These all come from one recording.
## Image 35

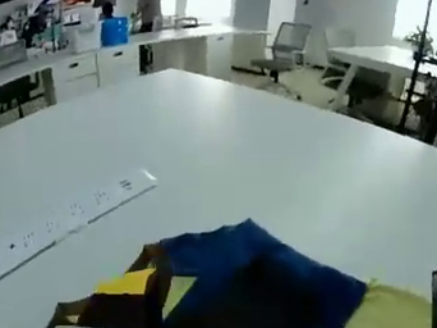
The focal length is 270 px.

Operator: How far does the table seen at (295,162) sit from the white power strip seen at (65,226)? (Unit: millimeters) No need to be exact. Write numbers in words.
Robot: three hundred fifty-four millimetres
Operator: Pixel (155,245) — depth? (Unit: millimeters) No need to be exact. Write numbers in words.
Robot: two hundred seventy-six millimetres
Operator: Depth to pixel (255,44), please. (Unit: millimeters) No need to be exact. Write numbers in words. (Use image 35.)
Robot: three thousand four hundred eighty-two millimetres
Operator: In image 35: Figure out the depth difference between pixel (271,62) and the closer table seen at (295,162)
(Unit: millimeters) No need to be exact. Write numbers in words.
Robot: two thousand five hundred seventy millimetres
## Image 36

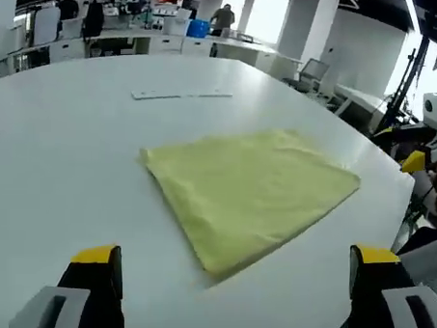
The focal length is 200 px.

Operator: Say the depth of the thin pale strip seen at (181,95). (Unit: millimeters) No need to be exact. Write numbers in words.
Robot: five hundred twenty-four millimetres
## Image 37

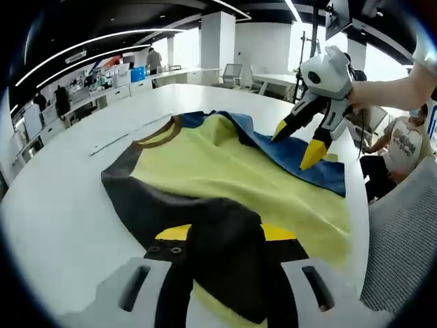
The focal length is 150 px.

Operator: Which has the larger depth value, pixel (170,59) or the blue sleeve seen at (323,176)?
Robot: pixel (170,59)
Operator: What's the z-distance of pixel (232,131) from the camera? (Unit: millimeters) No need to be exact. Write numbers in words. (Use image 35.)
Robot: five hundred nineteen millimetres
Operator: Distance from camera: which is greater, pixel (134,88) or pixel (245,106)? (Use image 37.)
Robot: pixel (134,88)
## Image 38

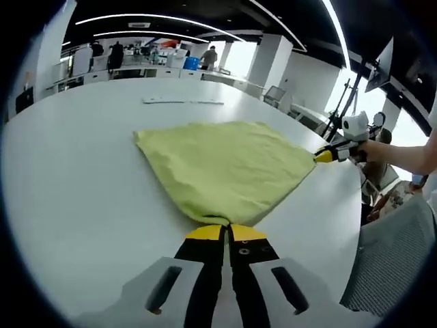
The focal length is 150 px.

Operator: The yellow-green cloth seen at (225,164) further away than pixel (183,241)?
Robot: yes
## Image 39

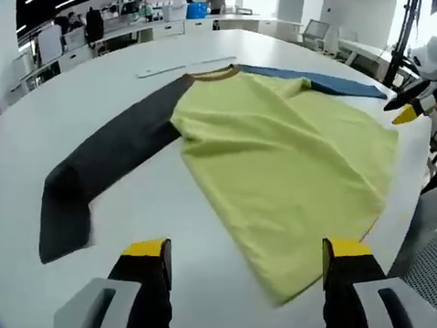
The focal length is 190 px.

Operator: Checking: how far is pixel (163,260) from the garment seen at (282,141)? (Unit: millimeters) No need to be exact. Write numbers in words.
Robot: two hundred four millimetres
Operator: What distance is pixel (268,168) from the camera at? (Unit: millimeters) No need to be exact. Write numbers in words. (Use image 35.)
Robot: four hundred five millimetres
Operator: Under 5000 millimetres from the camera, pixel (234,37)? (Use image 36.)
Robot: yes
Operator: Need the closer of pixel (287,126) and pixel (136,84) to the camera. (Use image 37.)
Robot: pixel (287,126)
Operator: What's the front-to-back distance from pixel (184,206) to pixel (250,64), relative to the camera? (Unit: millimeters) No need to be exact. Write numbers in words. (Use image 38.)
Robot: four thousand five hundred sixty-eight millimetres
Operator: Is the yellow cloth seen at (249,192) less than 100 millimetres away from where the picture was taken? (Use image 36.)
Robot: no
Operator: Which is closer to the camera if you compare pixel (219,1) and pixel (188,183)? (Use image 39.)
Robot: pixel (188,183)
